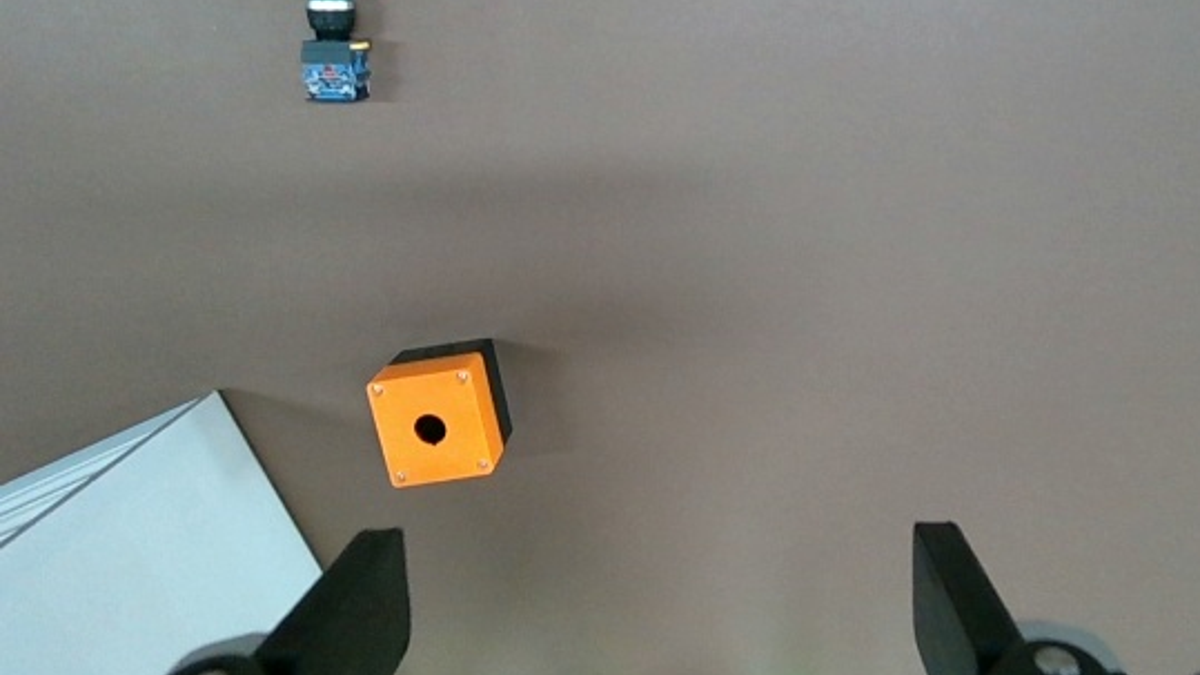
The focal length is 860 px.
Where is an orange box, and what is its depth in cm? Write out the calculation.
Position in the image: (437, 399)
Edges: (374, 423), (506, 404)
Size in the image = √((506 − 374)² + (423 − 404)²) = 133 px
Physical size ≈ 8.9 cm
Distance = focal length × physical size / size in the image = 860 × 8.9 / 133 = 57.5 cm
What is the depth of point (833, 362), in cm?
63.8
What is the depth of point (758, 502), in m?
0.66
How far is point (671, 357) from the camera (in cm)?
63.6
